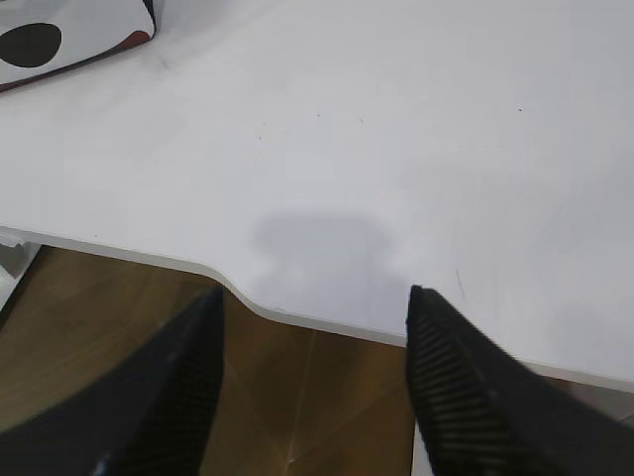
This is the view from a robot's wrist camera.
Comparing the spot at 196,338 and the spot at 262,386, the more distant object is the spot at 262,386.
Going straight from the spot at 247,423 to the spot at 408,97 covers 84.6 centimeters.
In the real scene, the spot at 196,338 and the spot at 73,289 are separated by 125.4 centimeters, point to point.
